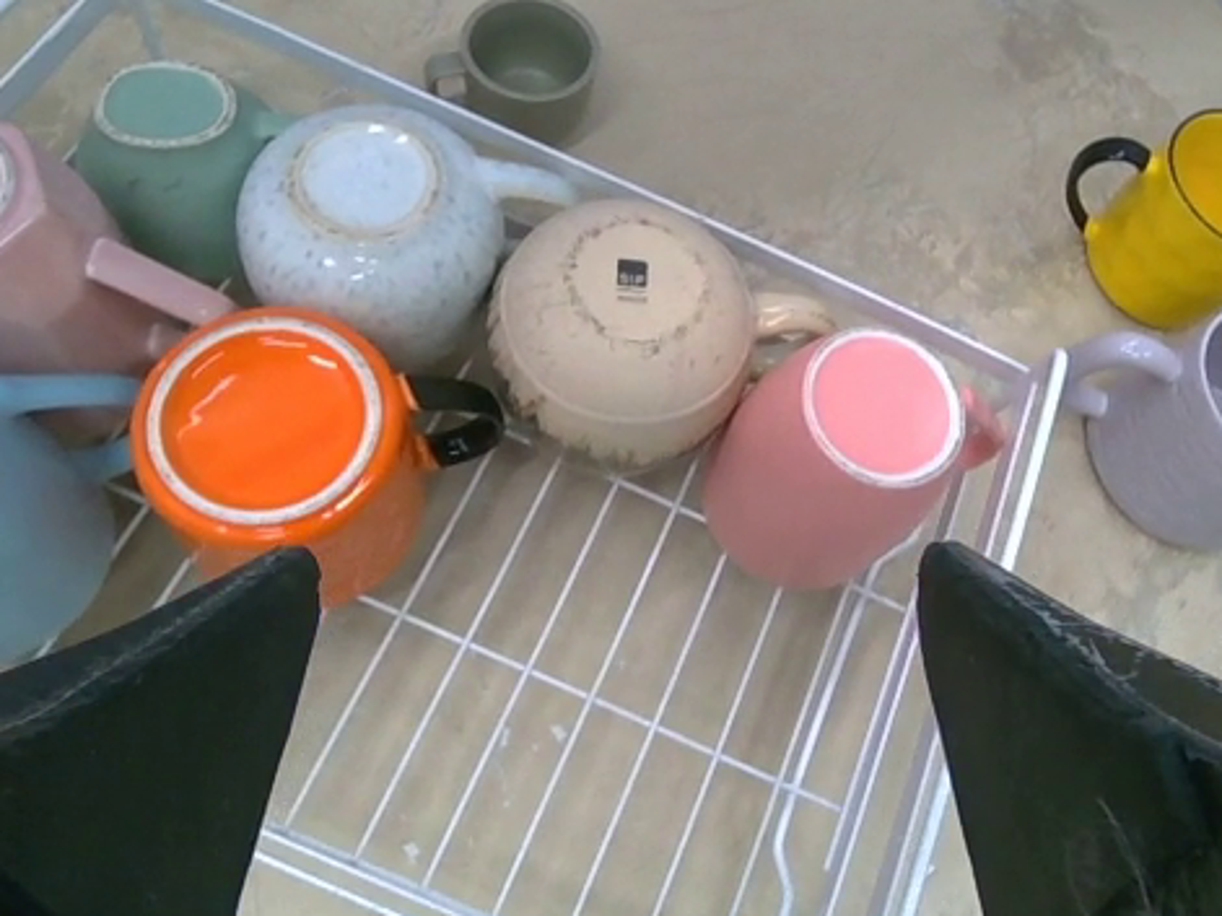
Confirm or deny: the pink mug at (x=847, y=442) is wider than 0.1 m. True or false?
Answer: False.
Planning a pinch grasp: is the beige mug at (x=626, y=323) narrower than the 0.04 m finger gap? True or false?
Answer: False.
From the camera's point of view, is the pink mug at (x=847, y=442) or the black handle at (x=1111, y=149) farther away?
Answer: black handle
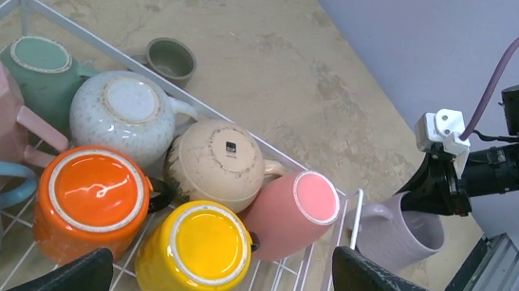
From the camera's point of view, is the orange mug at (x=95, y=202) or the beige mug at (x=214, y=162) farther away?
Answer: beige mug
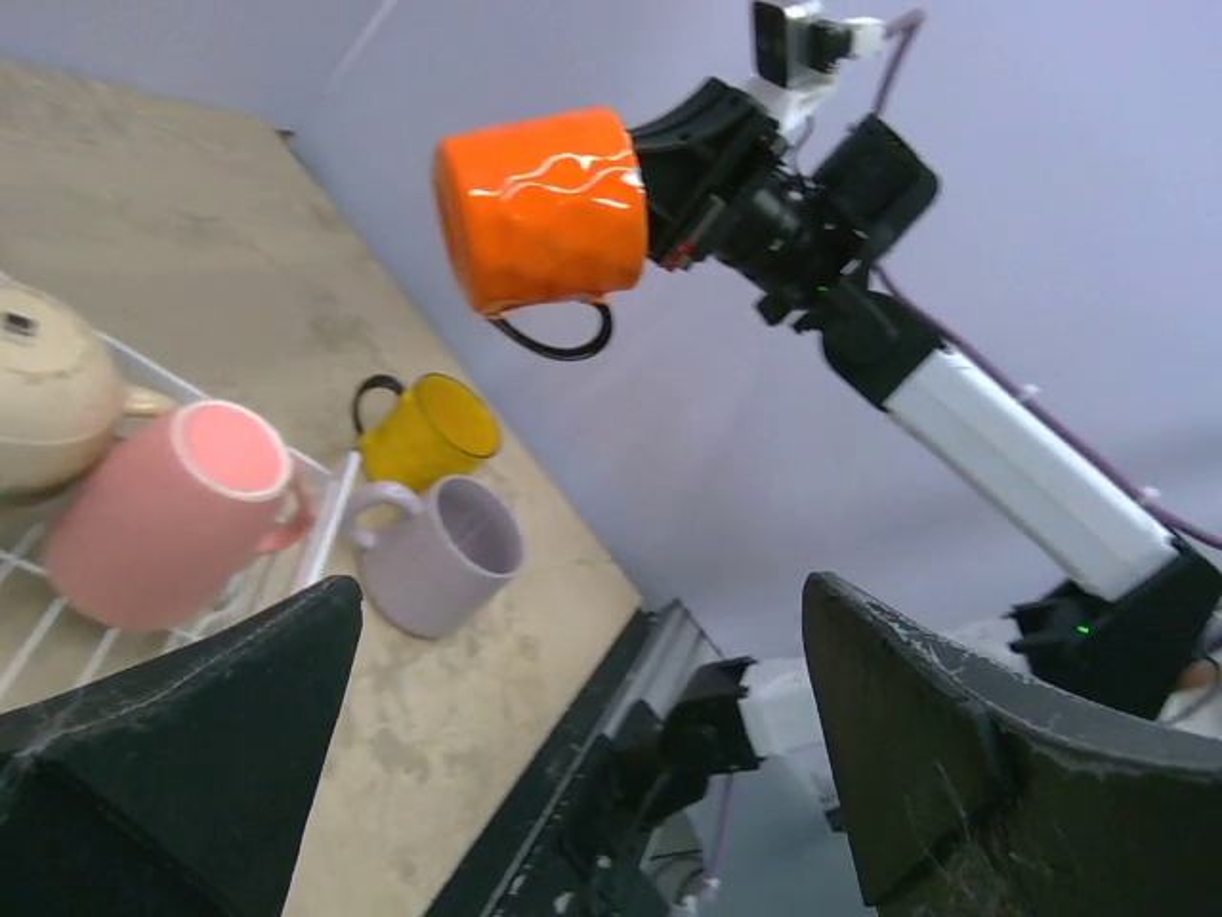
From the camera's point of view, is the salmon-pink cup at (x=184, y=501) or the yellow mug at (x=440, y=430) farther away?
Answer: yellow mug
